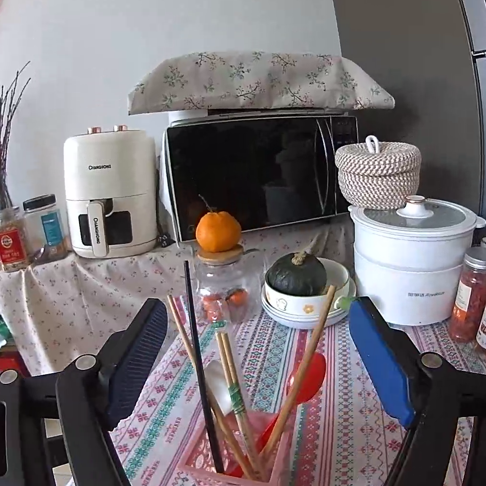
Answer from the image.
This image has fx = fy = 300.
> If you were moving the white pot at pixel column 408, row 251 instead, would you move it left or right, as the camera sees it, to put it dead centre?
left
> In a 1x2 grid whose cells are indexed by increasing x, which cell contains the white pot at pixel column 408, row 251, column 1 or column 0?
column 1
